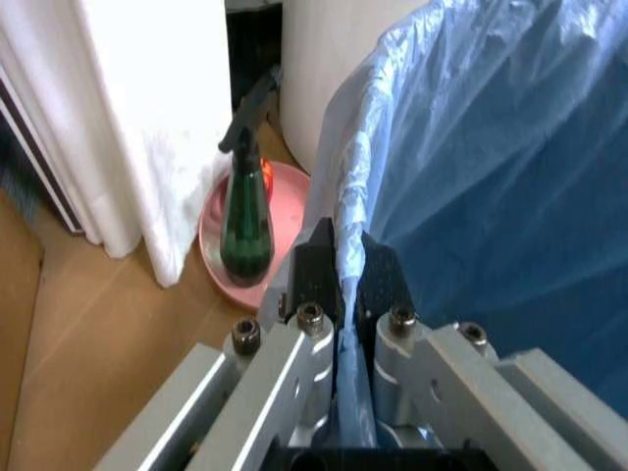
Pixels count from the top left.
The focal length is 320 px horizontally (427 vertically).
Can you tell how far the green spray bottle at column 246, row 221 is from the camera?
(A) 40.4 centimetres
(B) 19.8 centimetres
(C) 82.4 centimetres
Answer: A
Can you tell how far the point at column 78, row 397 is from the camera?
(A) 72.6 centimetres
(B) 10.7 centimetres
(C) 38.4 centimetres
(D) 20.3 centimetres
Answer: C
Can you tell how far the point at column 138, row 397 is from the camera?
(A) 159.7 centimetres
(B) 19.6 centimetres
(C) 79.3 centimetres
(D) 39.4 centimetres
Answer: D
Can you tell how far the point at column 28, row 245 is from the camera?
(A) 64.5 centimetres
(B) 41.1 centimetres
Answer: B
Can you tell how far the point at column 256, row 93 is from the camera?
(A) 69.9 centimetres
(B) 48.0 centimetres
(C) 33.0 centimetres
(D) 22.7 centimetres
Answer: C
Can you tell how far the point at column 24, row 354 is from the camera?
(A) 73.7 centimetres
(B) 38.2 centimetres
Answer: B
